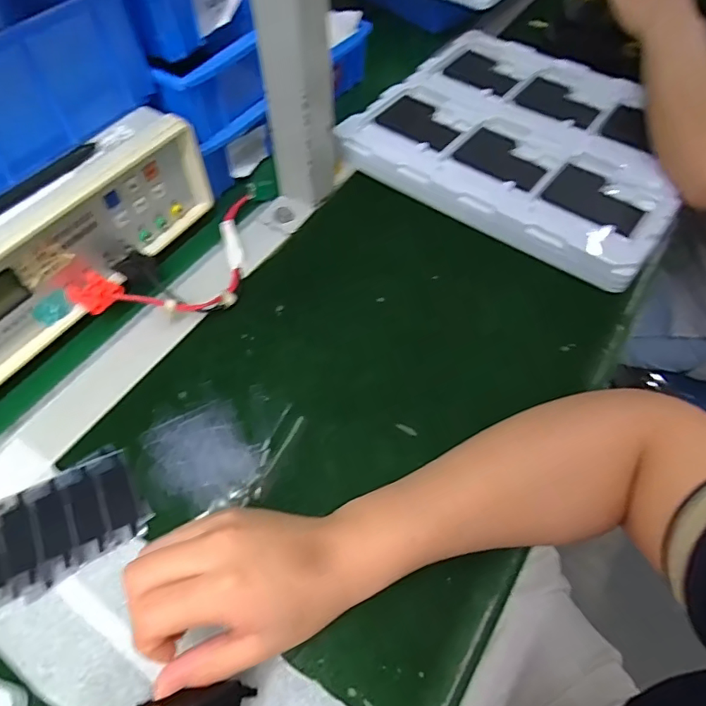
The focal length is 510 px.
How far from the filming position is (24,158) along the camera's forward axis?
0.358m

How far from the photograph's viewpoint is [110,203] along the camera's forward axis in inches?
15.51

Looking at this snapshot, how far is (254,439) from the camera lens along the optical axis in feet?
1.200

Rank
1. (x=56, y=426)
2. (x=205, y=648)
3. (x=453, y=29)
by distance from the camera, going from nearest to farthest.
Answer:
(x=205, y=648), (x=56, y=426), (x=453, y=29)

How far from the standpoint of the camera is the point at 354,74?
0.591 metres

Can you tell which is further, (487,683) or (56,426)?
(487,683)

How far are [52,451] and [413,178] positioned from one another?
38.1 centimetres

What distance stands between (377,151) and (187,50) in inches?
7.48

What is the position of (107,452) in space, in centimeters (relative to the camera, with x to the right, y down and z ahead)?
(-17.5, 7.1, 36.2)

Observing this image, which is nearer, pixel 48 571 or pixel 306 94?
pixel 48 571

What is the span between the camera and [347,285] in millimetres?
450

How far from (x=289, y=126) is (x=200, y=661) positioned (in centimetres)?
38.4

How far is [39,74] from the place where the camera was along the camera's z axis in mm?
341

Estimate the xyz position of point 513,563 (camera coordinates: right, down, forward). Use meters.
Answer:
(0.101, 0.132, 0.319)

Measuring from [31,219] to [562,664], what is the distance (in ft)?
1.942

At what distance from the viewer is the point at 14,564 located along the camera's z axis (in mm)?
319

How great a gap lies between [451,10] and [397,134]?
0.247 meters

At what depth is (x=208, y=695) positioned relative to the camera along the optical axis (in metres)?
0.252

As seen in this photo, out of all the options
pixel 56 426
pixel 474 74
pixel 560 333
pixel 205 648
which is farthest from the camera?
pixel 474 74

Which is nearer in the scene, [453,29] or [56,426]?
[56,426]

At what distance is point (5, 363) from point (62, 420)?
6.0cm

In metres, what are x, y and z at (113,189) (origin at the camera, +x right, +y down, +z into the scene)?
(-0.183, -0.125, 0.389)

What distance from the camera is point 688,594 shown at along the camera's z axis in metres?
0.248
